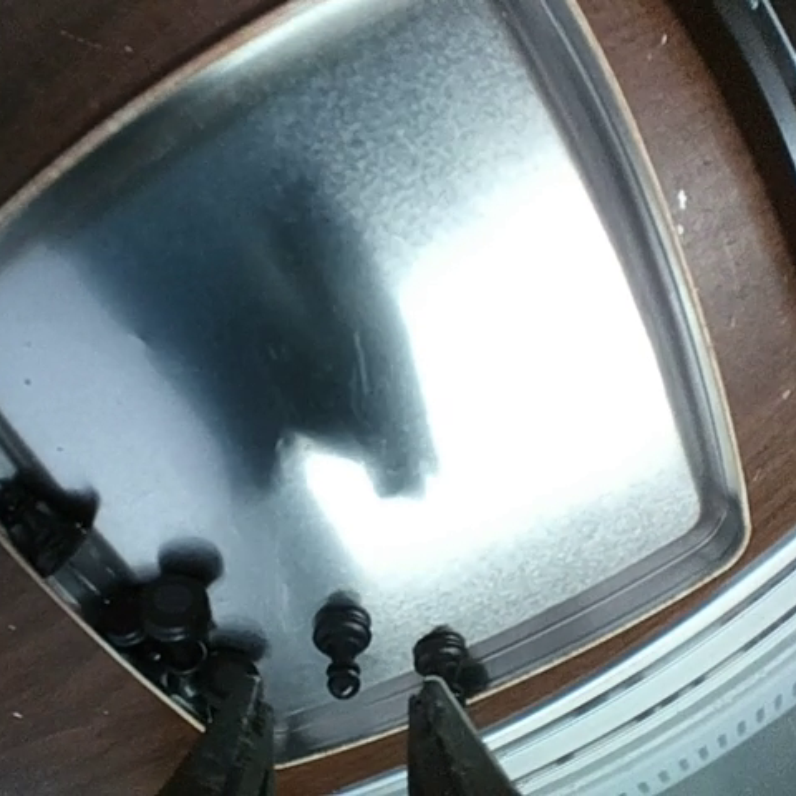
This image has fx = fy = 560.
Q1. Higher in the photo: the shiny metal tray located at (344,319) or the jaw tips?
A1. The shiny metal tray located at (344,319)

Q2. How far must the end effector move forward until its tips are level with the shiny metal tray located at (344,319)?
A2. Roughly 5.0 centimeters

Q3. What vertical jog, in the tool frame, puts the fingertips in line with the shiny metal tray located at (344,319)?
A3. Up: 5.7 centimeters

